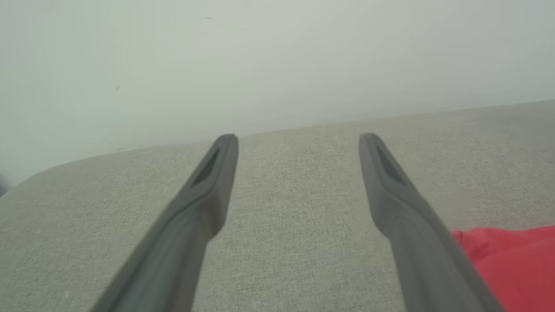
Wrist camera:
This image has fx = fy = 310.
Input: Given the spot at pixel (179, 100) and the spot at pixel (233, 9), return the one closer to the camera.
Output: The spot at pixel (233, 9).
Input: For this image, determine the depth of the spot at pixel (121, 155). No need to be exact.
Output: 0.49 m.
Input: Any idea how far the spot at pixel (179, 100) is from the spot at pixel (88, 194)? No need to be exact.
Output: 0.30 m.
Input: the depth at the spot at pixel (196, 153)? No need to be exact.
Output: 0.46 m.
